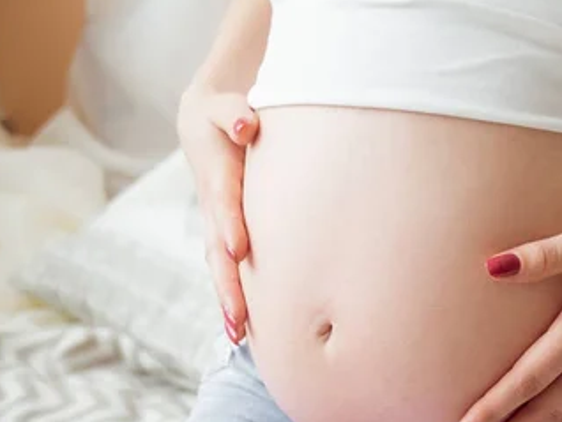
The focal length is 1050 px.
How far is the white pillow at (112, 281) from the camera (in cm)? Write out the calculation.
Edge pixels: (22, 287), (187, 165)
Physical size: about 23.9 cm
Apparent size = sqrt((187 - 22)^2 + (287 - 165)^2) = 205 px
Depth = focal length * physical size / apparent size = 1050 * 23.9 / 205 = 122.4 cm
